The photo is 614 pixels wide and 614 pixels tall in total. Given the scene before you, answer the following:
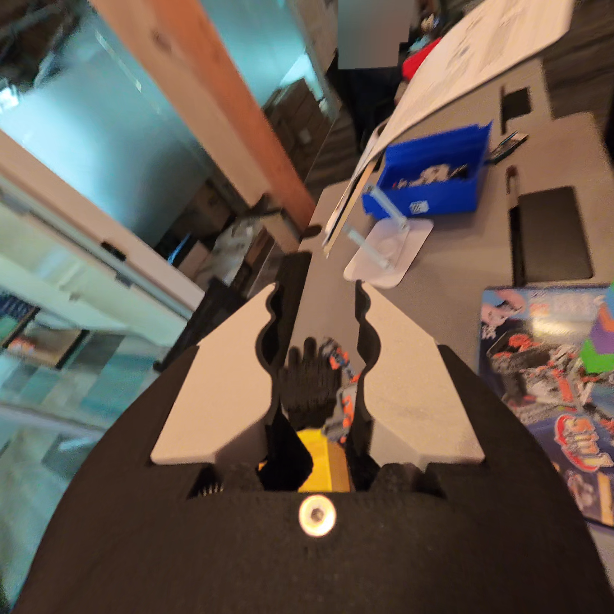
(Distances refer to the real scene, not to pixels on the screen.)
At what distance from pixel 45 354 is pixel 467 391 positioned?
5.734m

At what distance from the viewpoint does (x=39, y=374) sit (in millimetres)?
4244

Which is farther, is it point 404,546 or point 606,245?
point 606,245

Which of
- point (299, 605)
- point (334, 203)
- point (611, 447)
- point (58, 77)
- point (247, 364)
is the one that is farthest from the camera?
point (58, 77)

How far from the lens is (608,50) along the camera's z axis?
239.8 cm

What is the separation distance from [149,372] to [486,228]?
3.123 meters

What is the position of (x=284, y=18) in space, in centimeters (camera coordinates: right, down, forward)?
(-25.1, -339.8, 353.4)

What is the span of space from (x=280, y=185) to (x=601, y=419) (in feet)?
3.534

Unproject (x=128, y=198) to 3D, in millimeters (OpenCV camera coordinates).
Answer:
(-1172, -712, 1994)

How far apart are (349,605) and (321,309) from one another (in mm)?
711

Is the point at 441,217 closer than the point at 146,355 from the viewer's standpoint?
Yes

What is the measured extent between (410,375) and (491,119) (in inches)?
71.89

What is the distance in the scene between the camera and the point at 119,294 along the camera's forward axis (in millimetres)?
2199

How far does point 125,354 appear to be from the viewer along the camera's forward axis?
3.391m

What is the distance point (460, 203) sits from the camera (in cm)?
68.0

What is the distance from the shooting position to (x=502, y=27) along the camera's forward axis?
1.074 feet

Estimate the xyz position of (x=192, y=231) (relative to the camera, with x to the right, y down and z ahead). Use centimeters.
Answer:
(-143.2, -94.2, 373.5)

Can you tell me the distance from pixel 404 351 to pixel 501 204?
75.1 centimetres

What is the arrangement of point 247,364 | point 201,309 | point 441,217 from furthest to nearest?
point 201,309, point 441,217, point 247,364

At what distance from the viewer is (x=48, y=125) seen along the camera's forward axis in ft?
5.486

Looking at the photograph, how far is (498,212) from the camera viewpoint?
0.649m

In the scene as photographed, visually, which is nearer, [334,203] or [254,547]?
[254,547]

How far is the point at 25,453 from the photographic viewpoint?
317.1cm
